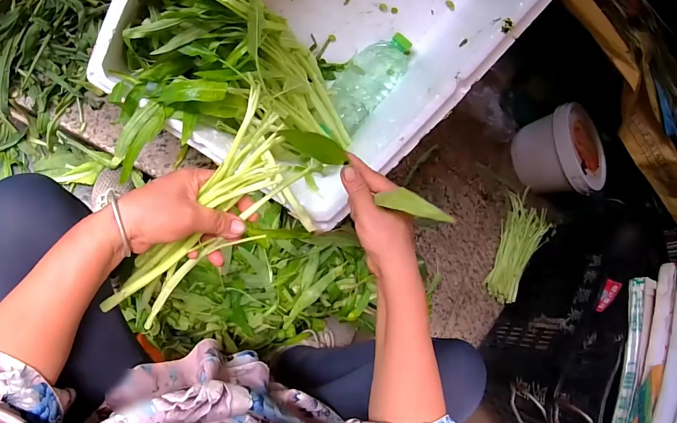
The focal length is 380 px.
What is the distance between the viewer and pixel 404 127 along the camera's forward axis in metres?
0.466

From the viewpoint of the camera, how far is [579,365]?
0.557m

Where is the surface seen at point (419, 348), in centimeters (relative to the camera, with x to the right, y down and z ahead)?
(8.5, 13.2, 35.7)

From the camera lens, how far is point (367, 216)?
0.370 meters

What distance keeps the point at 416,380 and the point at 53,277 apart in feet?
1.123

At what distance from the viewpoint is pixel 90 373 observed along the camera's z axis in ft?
0.990

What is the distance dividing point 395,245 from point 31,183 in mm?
340

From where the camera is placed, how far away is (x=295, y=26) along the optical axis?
59.1 centimetres

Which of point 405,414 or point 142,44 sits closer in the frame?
point 405,414

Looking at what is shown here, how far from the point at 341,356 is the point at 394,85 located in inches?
17.98

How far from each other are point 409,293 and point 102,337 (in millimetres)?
319

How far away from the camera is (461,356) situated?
47.4 cm

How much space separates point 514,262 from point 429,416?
621mm

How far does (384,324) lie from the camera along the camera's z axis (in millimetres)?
379

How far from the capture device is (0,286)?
23.9 centimetres

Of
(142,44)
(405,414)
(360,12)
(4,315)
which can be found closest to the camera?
(4,315)

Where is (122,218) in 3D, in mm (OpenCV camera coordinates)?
(-169, 2, 266)

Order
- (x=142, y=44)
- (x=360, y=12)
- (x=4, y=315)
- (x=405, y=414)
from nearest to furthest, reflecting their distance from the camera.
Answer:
(x=4, y=315) → (x=405, y=414) → (x=142, y=44) → (x=360, y=12)

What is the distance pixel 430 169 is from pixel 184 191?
0.640 meters

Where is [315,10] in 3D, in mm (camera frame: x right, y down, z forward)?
(-20, -338, 576)

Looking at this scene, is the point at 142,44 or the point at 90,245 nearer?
the point at 90,245

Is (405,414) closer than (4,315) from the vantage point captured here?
No

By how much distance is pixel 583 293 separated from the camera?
701mm
